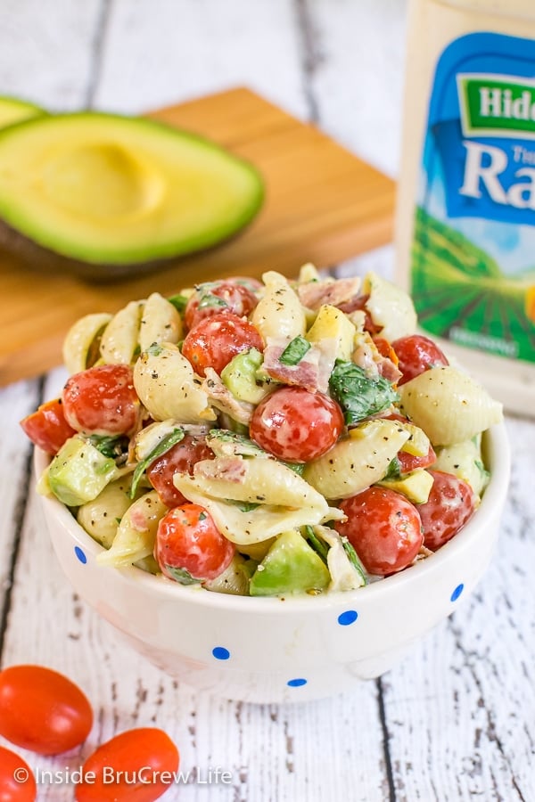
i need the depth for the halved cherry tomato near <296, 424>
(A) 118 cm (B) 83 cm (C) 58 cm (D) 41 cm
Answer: D
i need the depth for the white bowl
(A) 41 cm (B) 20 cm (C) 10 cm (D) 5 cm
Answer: A
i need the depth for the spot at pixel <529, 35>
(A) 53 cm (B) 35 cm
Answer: A
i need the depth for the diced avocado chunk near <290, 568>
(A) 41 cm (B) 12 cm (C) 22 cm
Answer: A
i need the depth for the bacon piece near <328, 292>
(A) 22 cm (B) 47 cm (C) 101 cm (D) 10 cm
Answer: B
